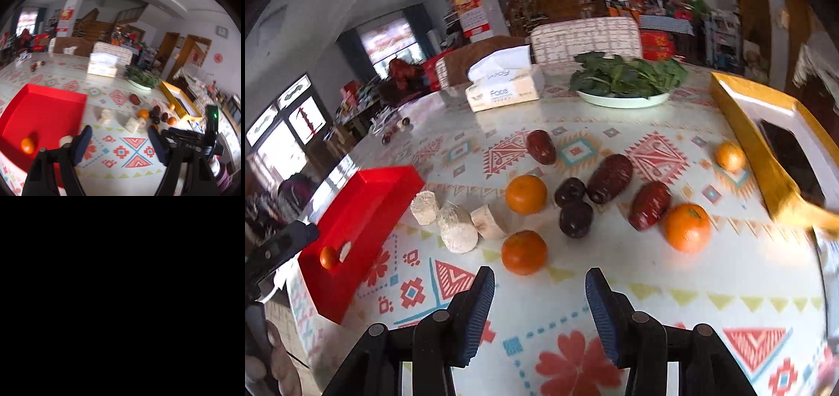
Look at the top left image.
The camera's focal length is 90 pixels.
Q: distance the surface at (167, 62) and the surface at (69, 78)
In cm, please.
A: 340.0 centimetres.
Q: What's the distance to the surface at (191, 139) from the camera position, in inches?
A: 5.6 inches.
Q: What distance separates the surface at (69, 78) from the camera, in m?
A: 0.341 metres.
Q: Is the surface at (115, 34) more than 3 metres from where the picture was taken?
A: No.
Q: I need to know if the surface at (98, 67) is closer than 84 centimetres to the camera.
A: Yes.
